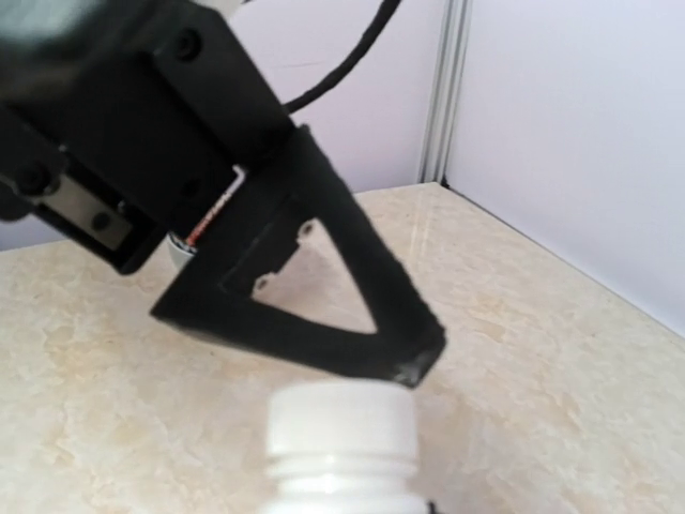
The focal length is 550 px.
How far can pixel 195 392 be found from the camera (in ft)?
1.358

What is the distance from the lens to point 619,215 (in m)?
0.620

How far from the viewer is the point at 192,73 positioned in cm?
12.3

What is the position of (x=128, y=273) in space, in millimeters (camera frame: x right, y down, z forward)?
(-62, 5, 156)

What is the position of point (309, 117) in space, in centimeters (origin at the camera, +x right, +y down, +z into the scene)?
(-3.8, -19.6, 75.1)

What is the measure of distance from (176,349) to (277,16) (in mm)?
438

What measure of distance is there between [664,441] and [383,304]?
1.340 feet

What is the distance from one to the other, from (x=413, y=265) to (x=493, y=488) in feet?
1.004

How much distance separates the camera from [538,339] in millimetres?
513

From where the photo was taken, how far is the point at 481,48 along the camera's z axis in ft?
2.524

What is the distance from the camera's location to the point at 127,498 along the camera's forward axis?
323mm

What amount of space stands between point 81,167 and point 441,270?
51.8cm

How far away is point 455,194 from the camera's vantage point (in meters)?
0.825

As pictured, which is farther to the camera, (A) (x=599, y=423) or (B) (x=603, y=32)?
(B) (x=603, y=32)

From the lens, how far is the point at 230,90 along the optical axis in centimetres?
13.4

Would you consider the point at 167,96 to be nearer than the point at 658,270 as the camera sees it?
Yes

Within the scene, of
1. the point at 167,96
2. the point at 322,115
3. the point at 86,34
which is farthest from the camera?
the point at 322,115

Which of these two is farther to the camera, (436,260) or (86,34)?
(436,260)

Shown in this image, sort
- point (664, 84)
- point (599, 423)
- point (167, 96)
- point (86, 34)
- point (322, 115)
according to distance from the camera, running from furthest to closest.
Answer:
point (322, 115)
point (664, 84)
point (599, 423)
point (167, 96)
point (86, 34)

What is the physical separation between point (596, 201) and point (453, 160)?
28.7 cm

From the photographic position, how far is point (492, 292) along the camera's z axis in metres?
0.582

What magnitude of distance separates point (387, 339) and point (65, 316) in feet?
1.478

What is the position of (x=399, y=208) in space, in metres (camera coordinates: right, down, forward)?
(0.087, -0.068, 0.755)
